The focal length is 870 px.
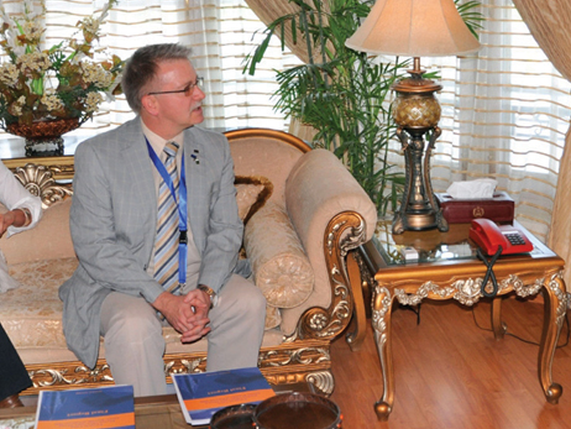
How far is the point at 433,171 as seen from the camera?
449 centimetres

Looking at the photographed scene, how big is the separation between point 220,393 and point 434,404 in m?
1.24

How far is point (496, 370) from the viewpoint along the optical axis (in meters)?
3.40

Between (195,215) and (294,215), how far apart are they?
416mm

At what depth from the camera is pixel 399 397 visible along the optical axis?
3.20 meters

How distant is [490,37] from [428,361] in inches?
66.2

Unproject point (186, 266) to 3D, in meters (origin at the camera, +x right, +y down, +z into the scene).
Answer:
(-0.33, 0.17, 2.93)

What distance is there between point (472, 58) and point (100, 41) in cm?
188

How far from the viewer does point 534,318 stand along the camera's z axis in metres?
3.91

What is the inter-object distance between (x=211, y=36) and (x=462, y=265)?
211 cm

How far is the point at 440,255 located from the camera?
119 inches

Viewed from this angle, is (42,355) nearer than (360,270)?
Yes

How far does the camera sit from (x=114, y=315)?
2.74m

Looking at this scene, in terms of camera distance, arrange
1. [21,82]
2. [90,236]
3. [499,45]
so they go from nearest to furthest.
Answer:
[90,236] < [21,82] < [499,45]

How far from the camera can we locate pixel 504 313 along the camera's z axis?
13.2 feet

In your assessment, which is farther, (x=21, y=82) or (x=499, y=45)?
(x=499, y=45)

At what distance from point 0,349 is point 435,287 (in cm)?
142

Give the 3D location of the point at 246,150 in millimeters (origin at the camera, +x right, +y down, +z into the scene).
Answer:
(-153, -255, 3446)

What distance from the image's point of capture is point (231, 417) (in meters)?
1.87

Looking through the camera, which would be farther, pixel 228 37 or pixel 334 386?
pixel 228 37

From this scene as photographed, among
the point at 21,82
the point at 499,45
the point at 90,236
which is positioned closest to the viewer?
the point at 90,236

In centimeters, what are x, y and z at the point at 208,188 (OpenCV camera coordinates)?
(-26, -9, 293)

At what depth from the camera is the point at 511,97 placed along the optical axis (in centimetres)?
424
